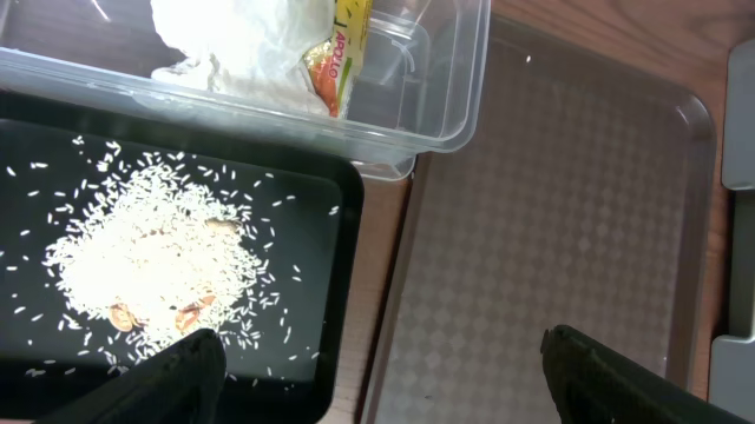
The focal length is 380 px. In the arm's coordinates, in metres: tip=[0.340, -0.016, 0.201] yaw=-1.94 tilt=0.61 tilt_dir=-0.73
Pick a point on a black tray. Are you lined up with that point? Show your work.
Black tray: at (40, 123)
Going straight down, the gripper lands at: (313, 284)
Gap right in the picture ~ -0.191 m
Gap up in the picture ~ 0.112 m
Picture right, in the arm's axes = (cos(yaw), sin(yaw)) = (cos(-1.94), sin(-1.94)) = (-0.361, -0.933)
Picture up, in the arm's axes = (-sin(yaw), cos(yaw)) = (0.933, -0.361)
Move = gap right * picture right + gap up * picture up = -0.191 * (-0.361, -0.933) + 0.112 * (0.933, -0.361) = (0.173, 0.138) m
Target = tip + move = (0.340, -0.016) + (0.173, 0.138) = (0.513, 0.122) m
Distance to move = sqrt(0.173**2 + 0.138**2) = 0.221 m
Lined up (within 0.02 m)? 0.221 >= 0.02, so no
